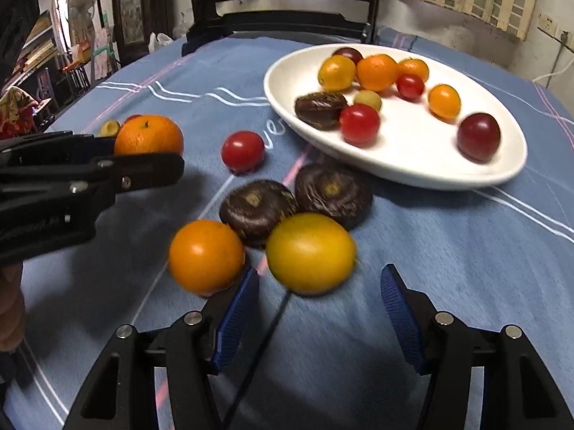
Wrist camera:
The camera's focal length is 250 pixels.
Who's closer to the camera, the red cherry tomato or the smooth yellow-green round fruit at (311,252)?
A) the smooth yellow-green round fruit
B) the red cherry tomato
A)
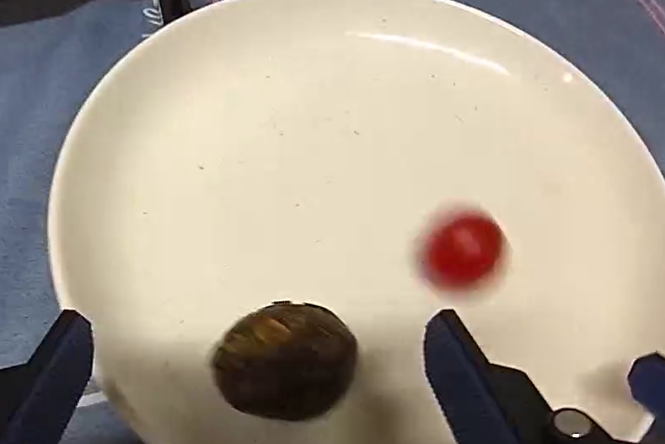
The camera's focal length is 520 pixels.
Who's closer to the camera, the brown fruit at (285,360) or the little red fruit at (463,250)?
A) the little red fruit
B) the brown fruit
B)
